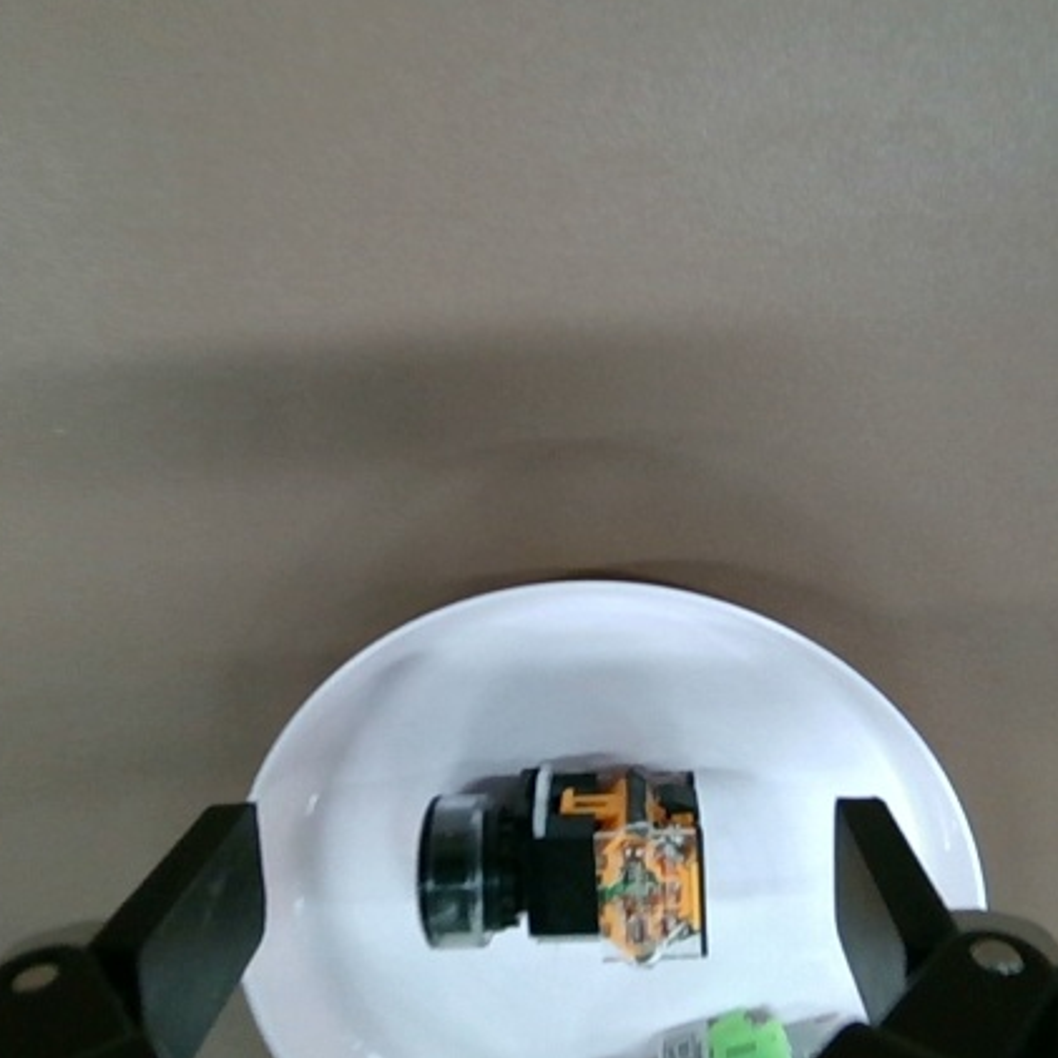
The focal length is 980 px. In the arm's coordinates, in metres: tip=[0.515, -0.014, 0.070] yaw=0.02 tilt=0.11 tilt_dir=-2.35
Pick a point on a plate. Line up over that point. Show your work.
Plate: at (501, 684)
Going straight down, the gripper lands at: (587, 650)
Error right in the image ≈ -0.021 m
Error up in the image ≈ -0.010 m
Image right, in the arm's axes = (cos(yaw), sin(yaw)) = (cos(0.02), sin(0.02)) = (1.000, 0.020)
Image up, in the arm's axes = (-sin(yaw), cos(yaw)) = (-0.020, 1.000)
Move = error right · image right + error up · image up = -0.021 · (1.000, 0.020) + (-0.010) · (-0.020, 1.000) = (-0.021, -0.010) m
Goal = tip + move = (0.515, -0.014) + (-0.021, -0.010) = (0.494, -0.024) m
Length of the move = √((-0.021)² + (-0.010)²) = 0.023 m
Lined up before the move (within 0.02 m)? 0.023 ≥ 0.02, so no
